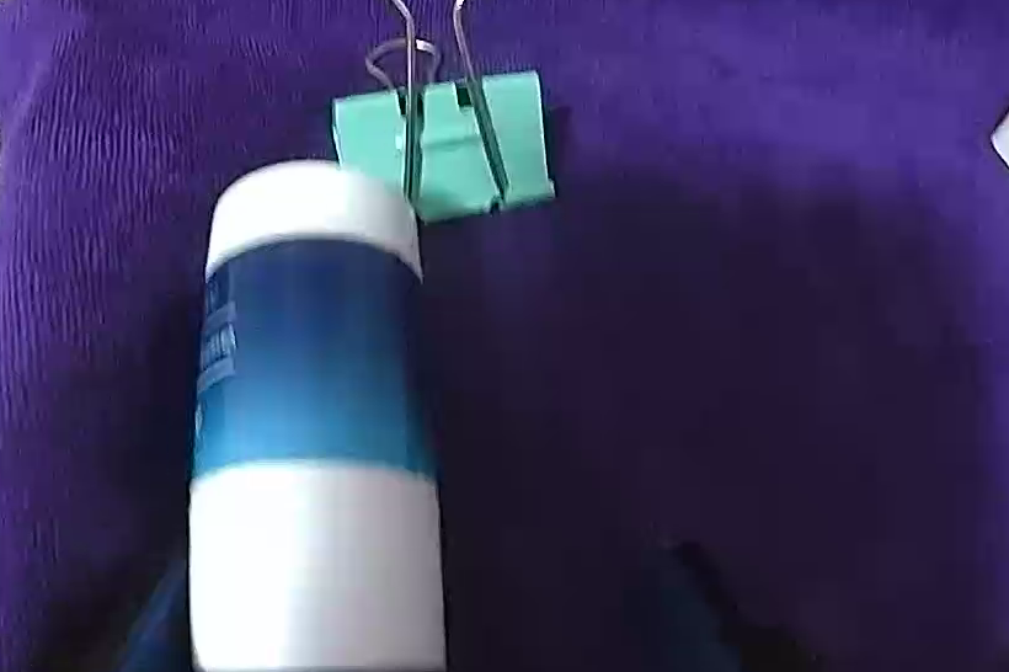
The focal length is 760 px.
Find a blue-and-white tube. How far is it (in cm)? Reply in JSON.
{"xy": [316, 416], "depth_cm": 9.7}
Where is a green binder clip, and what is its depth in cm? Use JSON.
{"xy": [446, 145], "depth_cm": 14.3}
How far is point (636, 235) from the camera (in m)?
0.152
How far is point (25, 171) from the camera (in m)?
0.119
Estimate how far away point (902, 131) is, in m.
0.172
